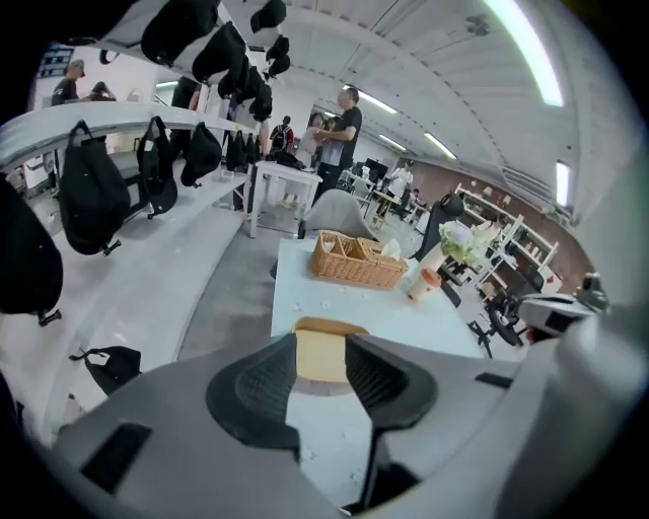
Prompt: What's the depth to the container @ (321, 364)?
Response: Its depth is about 26.2 centimeters.

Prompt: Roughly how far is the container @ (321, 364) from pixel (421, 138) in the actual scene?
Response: 605.1 centimeters or so.

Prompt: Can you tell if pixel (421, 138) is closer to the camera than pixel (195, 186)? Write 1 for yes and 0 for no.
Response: 0

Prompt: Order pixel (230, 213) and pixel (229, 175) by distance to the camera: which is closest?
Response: That would be pixel (229, 175).

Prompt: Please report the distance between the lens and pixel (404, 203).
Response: 481.6 centimeters or so.

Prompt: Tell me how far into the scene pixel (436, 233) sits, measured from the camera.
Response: Maybe 104.7 centimeters.

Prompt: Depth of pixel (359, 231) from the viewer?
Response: 102.9 centimeters from the camera.

